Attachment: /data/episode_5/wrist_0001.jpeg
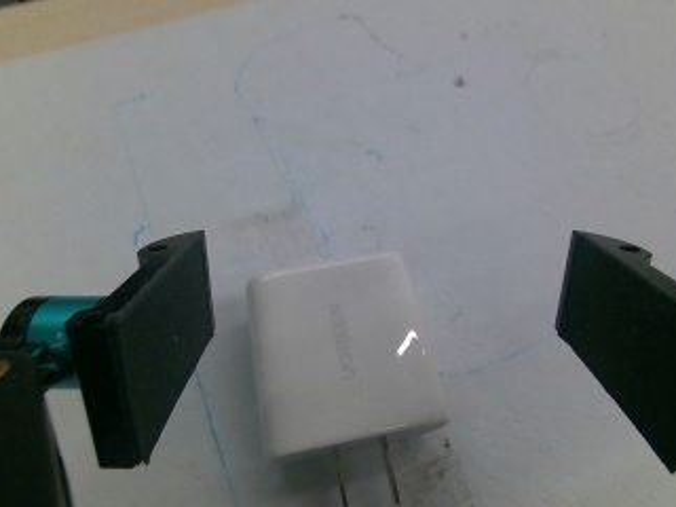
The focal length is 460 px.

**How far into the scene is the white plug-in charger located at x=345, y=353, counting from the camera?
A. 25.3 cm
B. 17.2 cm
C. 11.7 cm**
C

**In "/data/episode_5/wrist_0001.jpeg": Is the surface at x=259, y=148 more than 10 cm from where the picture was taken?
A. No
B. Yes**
B

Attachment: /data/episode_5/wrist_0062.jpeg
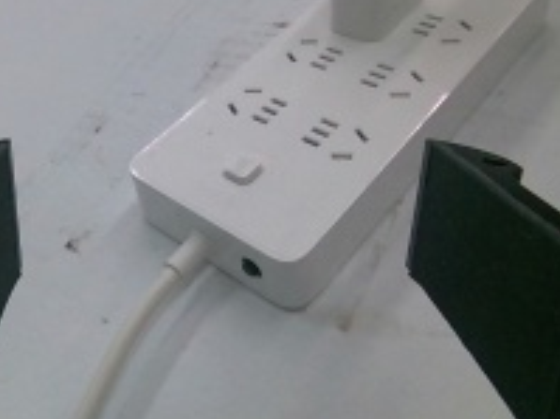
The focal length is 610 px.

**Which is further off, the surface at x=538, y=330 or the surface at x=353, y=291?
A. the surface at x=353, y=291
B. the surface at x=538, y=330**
A

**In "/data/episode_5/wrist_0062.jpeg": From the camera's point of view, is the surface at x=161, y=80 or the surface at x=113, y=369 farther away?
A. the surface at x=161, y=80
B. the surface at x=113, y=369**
A

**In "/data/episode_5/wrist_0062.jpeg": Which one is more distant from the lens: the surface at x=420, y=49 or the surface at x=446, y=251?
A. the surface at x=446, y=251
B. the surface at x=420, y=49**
B

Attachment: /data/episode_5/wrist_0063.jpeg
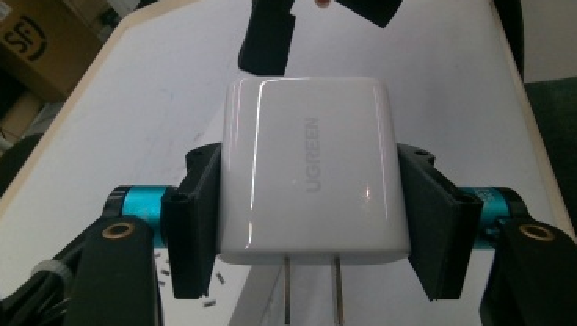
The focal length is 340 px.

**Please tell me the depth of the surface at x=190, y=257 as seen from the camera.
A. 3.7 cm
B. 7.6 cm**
B

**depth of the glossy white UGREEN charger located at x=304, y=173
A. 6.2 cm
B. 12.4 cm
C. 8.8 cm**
C

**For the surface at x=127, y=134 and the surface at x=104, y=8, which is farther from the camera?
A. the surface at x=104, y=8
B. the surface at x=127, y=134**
A

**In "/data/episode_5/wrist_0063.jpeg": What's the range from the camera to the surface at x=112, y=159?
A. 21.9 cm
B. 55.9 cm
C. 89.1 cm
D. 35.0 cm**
D

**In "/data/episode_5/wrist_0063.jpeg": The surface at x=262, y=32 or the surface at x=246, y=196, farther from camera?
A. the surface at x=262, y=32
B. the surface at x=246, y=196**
A

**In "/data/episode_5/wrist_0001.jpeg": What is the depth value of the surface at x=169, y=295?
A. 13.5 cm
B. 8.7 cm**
B

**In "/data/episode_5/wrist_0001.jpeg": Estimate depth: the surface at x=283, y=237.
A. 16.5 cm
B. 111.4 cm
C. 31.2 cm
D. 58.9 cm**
A

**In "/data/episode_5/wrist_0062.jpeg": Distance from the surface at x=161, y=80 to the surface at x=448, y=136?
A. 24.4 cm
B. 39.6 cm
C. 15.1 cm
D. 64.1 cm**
C

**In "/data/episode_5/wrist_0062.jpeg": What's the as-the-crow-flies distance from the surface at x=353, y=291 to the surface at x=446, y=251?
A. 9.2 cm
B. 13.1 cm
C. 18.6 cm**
B

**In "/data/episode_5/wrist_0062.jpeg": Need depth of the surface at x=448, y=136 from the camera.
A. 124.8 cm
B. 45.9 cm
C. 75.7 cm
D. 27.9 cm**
D

